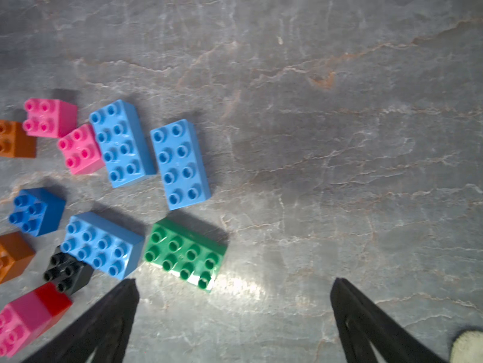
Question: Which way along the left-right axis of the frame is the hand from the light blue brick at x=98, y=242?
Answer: Right.

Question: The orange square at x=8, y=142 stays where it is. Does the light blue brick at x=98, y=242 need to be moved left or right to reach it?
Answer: Left.

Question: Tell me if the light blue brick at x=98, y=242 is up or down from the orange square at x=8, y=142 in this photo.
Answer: Down.

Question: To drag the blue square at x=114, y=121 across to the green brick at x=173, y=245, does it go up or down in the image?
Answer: Down.

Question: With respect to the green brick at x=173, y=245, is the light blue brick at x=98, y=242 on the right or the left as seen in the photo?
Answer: Left.

